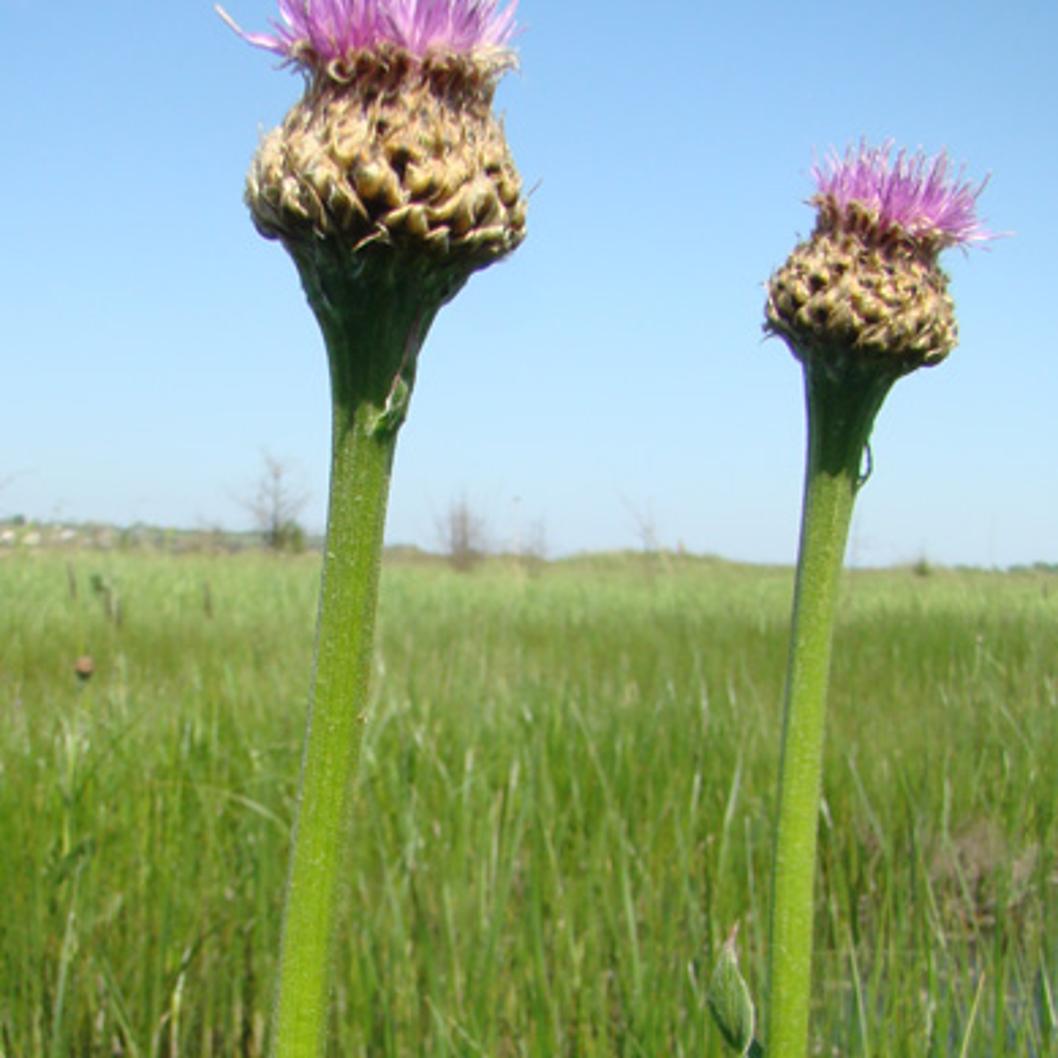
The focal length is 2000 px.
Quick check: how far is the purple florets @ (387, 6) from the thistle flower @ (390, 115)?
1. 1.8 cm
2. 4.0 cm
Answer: 1
